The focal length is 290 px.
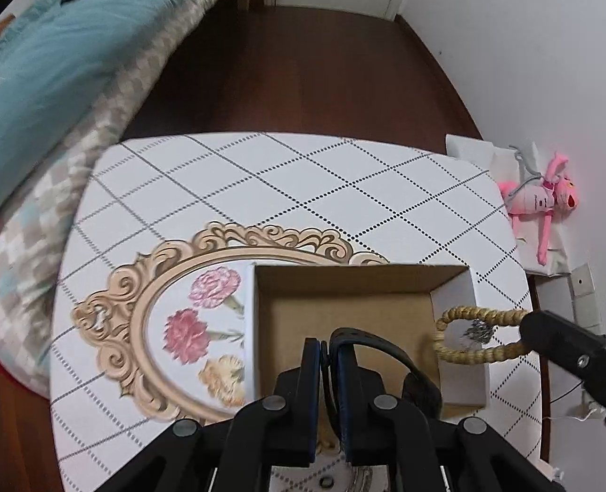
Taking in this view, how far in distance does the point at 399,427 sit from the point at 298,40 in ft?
5.363

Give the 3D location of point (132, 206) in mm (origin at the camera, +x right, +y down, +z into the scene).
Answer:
(-187, -46, 275)

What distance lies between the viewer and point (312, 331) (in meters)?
0.241

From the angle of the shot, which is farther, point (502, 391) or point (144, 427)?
point (502, 391)

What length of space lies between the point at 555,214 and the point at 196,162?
86.1cm

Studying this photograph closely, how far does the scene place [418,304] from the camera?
0.258 metres

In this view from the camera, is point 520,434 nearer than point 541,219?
Yes

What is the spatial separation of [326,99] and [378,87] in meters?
0.284

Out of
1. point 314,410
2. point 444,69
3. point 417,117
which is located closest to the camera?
point 314,410

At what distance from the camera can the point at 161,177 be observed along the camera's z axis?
29.3 cm

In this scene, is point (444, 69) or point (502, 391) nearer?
point (502, 391)

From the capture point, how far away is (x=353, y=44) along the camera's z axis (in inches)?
50.53

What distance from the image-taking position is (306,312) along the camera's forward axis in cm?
24.7

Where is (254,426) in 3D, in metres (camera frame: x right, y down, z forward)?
(-0.014, 0.047, 0.064)

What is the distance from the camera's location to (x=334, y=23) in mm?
1408

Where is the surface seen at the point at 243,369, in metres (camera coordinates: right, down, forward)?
(-0.051, 0.102, 0.223)

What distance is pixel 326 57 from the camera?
46.36 inches

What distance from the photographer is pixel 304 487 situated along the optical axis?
183 millimetres

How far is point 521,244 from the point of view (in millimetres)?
615

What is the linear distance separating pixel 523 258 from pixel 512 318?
25.55 inches

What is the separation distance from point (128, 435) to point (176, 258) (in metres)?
0.176

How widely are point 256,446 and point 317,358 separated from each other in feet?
0.168

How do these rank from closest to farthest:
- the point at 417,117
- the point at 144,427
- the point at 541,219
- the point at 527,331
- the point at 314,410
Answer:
the point at 314,410
the point at 527,331
the point at 144,427
the point at 541,219
the point at 417,117
